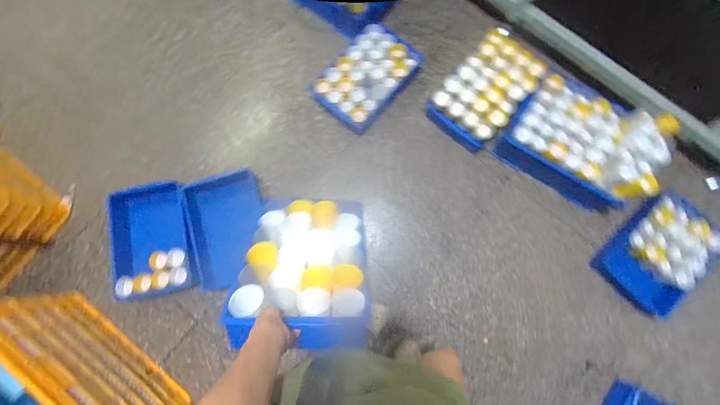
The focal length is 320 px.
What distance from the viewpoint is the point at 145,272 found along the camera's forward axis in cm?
115.6

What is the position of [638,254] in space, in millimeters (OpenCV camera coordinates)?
(1005, 189, 1161)

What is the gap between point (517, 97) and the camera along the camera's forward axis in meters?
1.151

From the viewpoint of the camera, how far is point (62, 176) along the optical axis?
4.126 feet

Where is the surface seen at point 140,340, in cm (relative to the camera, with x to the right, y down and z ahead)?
(-81.9, 51.3, 119.7)

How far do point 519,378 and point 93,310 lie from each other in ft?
5.206

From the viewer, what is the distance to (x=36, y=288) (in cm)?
120.4

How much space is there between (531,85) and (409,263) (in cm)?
78.8

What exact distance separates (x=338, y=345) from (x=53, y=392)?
832mm

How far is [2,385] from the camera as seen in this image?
855mm

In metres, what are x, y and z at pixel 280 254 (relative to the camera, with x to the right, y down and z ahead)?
(-0.177, 0.116, 0.716)

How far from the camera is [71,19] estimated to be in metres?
1.382

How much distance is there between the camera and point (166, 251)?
46.03 inches

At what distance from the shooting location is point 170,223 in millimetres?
1169

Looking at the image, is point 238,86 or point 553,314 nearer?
point 553,314

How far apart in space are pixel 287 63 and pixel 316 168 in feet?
1.507

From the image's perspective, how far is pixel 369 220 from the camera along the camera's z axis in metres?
1.254

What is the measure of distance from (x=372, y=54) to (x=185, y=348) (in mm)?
1310

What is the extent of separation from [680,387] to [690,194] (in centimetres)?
75.9
